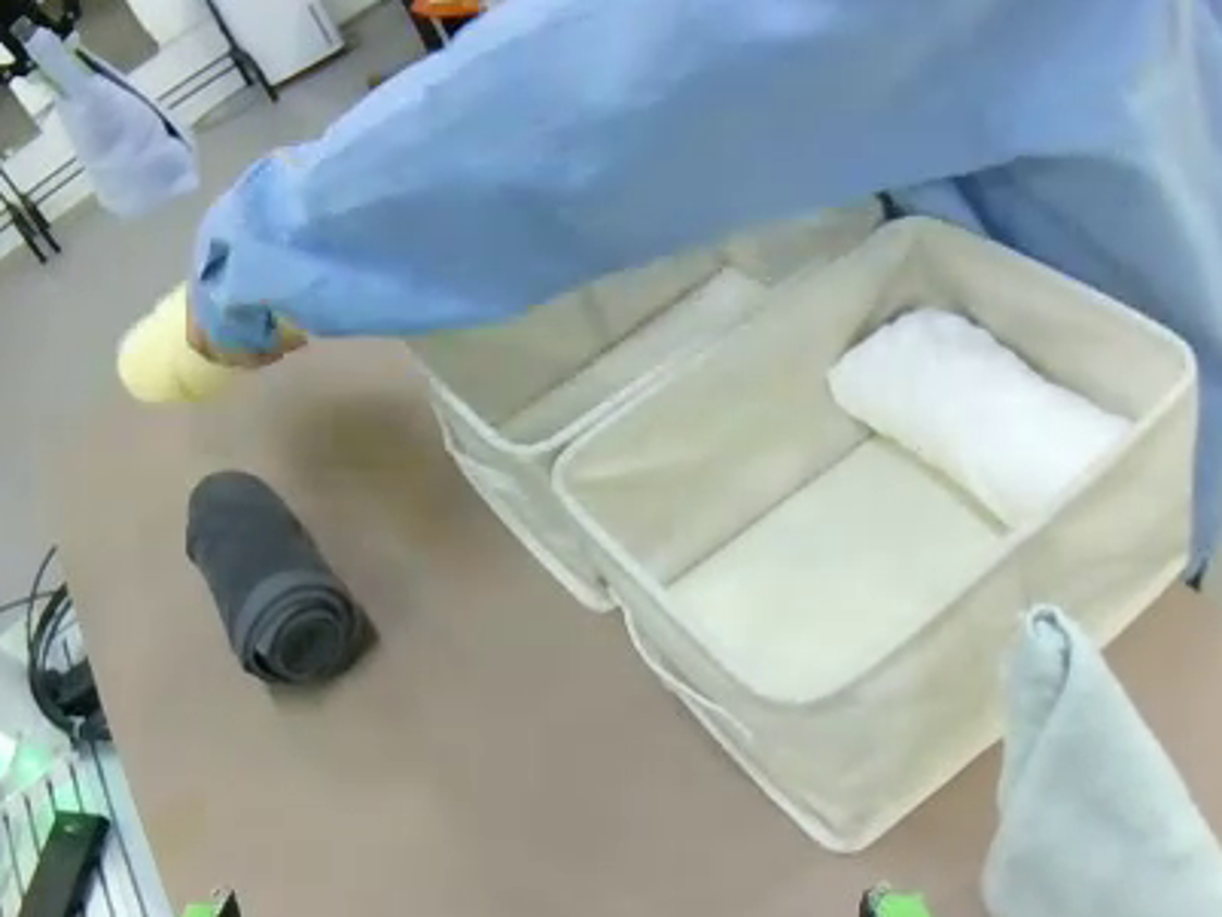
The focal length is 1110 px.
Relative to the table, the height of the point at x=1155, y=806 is 14.3 cm.
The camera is 52.8 cm above the table.
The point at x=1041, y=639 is 20.2 cm above the table.
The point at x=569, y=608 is 0.0 cm above the table.
